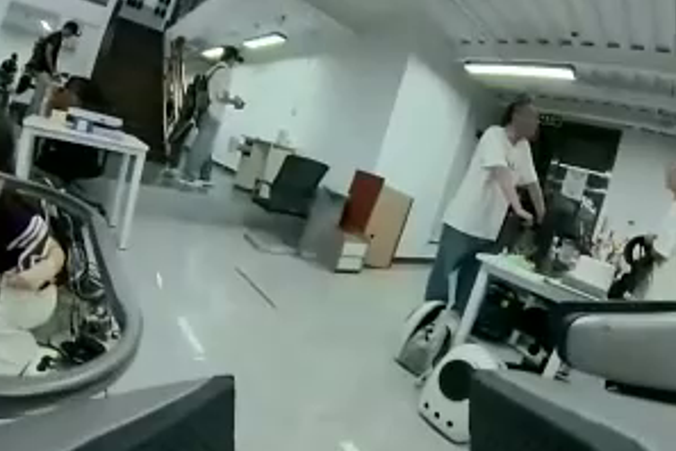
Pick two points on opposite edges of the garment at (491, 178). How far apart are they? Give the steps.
Real size ≈ 69.3 cm
Edge pixels: (467, 232), (510, 139)
Size in pixels = √((510 − 467)² + (232 − 139)²) = 102 px
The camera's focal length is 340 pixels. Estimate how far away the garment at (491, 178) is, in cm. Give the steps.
Distance = focal length × real size / size in pixels = 340 × 69.3 / 102 = 231.0 cm
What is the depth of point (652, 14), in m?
2.037
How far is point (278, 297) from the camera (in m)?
2.325
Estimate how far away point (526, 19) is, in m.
2.942
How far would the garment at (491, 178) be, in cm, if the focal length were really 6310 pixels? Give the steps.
Distance = focal length × real size / size in pixels = 6310 × 69.3 / 102 = 4287.1 cm
